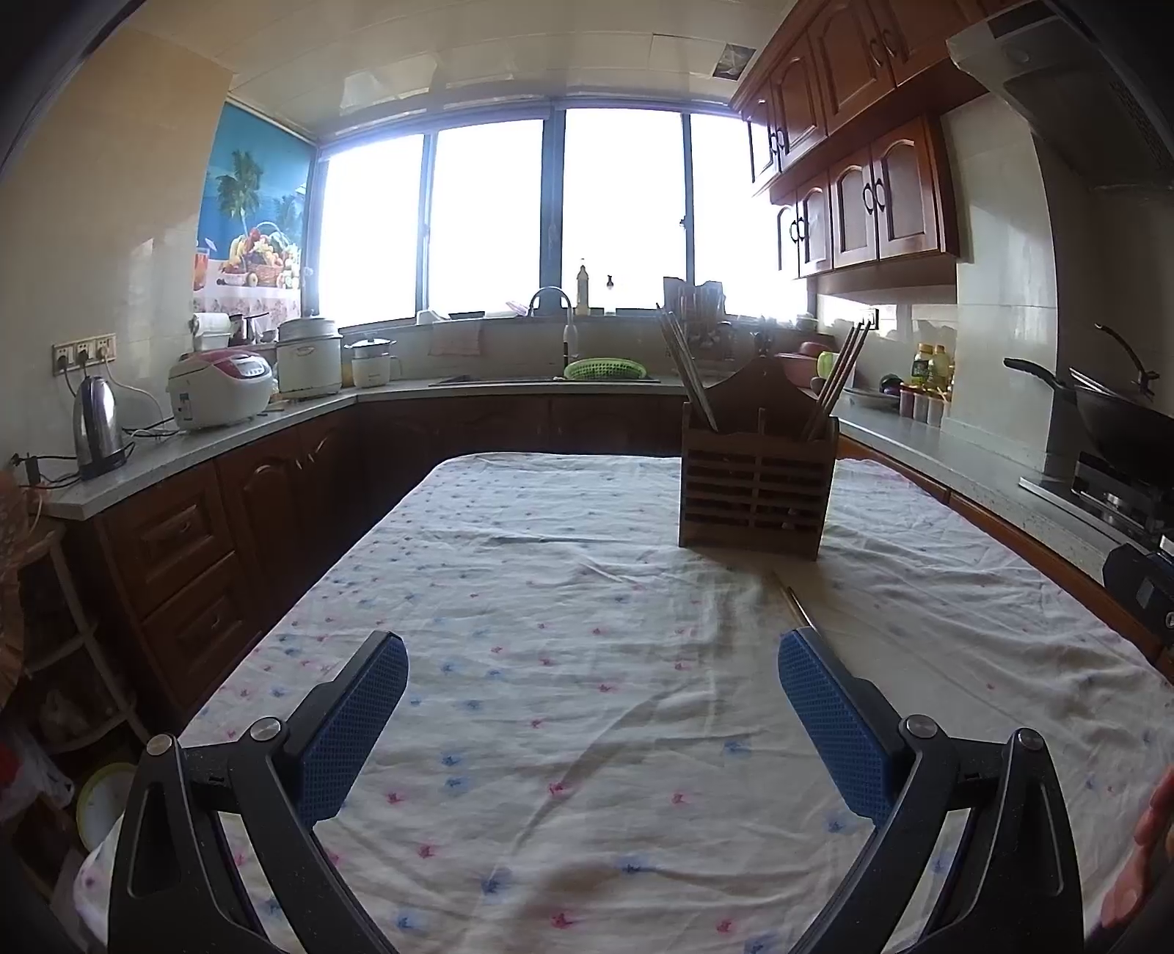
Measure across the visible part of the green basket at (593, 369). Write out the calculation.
Actual size ≈ 30.7 cm
Opposite edges: (564, 370), (644, 368)
Size in the image = sqrt((644 - 564)^2 + (370 - 368)^2) = 80 px
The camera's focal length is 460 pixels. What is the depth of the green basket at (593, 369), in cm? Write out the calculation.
Distance from the camera = focal length * actual size / size in the image = 460 * 30.7 / 80 = 176.5 cm
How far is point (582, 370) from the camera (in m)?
1.679
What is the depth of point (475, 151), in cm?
184.5
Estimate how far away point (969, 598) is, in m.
0.345
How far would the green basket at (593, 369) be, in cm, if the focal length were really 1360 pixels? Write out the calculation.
Distance from the camera = focal length * actual size / size in the image = 1360 * 30.7 / 80 = 521.9 cm
